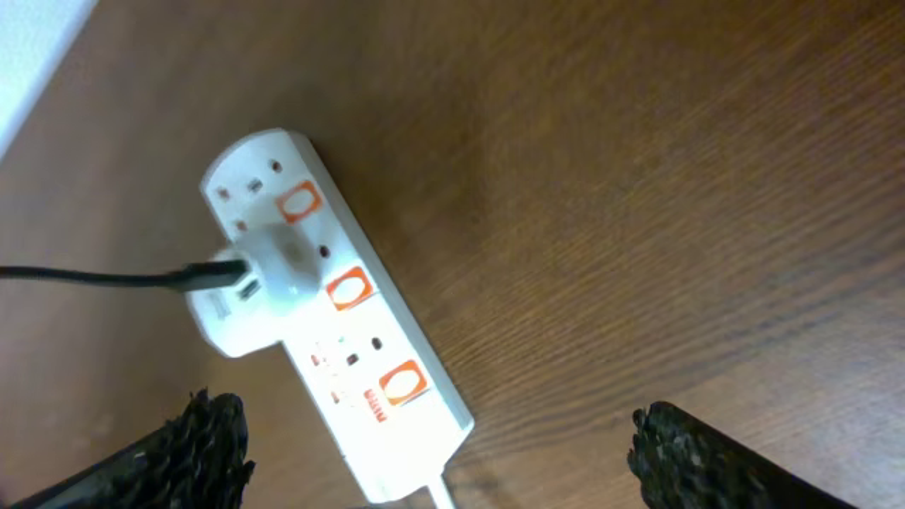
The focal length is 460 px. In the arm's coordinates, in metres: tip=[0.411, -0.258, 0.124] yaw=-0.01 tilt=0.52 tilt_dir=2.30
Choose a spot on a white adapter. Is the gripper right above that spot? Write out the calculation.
White adapter: pixel (316, 301)
Going straight down, the gripper lands at: (552, 313)
Error right in the picture ≈ -0.117 m
Error up in the picture ≈ 0.002 m
Picture right, in the arm's axes = (cos(yaw), sin(yaw)) = (cos(-0.01), sin(-0.01)) = (1.000, -0.010)
Picture up, in the arm's axes = (-sin(yaw), cos(yaw)) = (0.010, 1.000)
Move = error right · picture right + error up · picture up = -0.117 · (1.000, -0.010) + 0.002 · (0.010, 1.000) = (-0.117, 0.003) m
Goal = tip + move = (0.411, -0.258) + (-0.117, 0.003) = (0.294, -0.255) m
Length of the move = √((-0.117)² + 0.003²) = 0.117 m
Lined up (within 0.02 m)? 0.117 ≥ 0.02, so no
